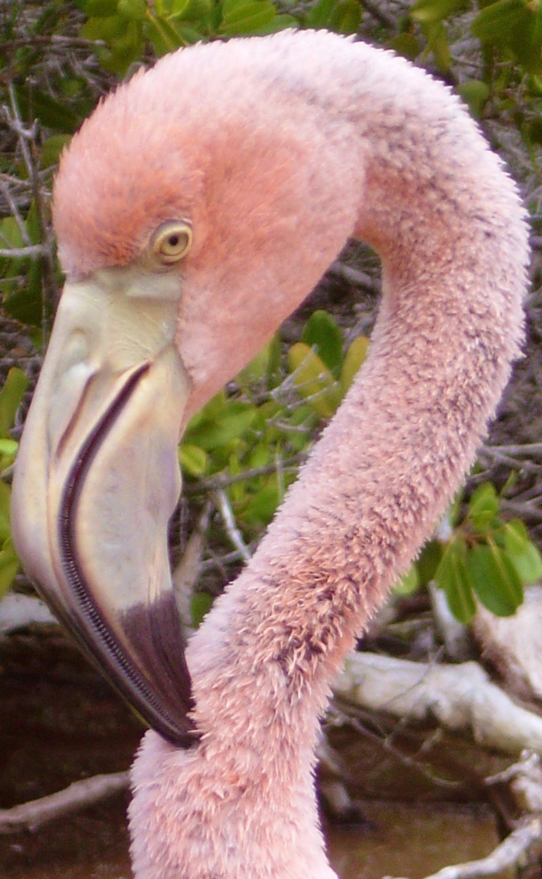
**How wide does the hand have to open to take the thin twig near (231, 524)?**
0.003 m

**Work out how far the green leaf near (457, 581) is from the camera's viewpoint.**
0.489 m

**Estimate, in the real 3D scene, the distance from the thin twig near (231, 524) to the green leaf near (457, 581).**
0.079 m

